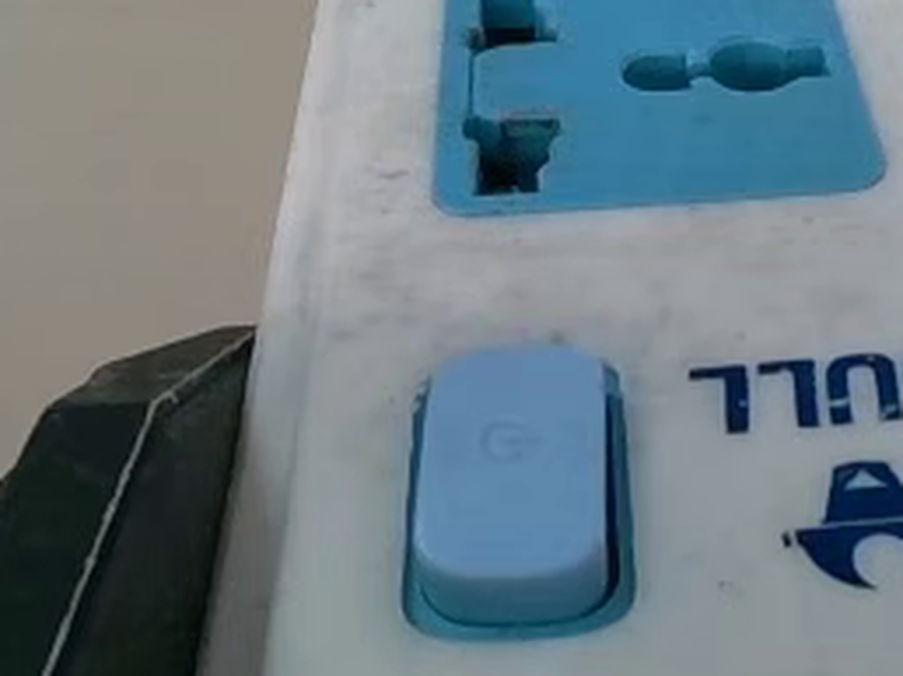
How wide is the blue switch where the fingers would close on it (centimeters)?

1 centimetre

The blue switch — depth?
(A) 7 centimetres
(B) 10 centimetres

A

